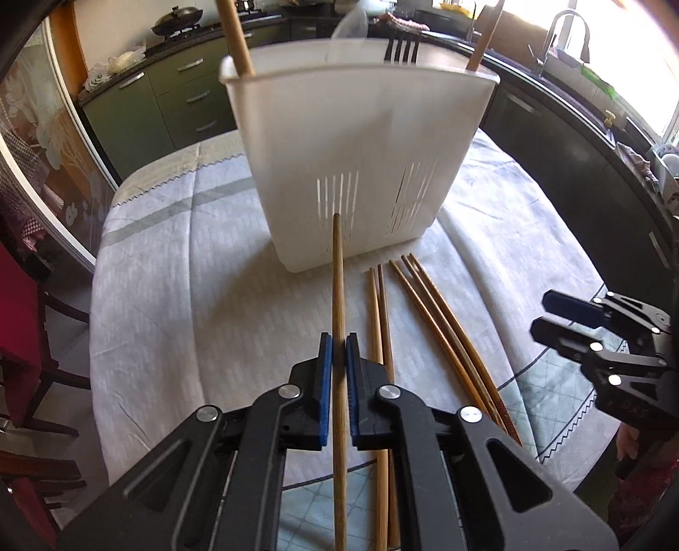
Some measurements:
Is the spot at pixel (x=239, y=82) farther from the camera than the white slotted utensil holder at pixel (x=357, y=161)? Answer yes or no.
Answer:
no
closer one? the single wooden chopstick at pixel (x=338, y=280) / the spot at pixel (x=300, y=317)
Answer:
single wooden chopstick at pixel (x=338, y=280)
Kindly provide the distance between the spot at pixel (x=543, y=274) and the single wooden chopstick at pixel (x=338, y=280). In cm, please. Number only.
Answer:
24.1
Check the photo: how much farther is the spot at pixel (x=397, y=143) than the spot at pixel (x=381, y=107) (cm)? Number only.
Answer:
2.3
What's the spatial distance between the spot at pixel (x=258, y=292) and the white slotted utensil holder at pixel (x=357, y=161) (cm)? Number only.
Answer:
13.0
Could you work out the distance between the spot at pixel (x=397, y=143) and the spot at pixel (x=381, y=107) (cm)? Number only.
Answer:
2.7
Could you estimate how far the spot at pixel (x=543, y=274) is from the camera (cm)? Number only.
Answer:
21.9
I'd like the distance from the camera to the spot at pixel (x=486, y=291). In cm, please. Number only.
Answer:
20.8
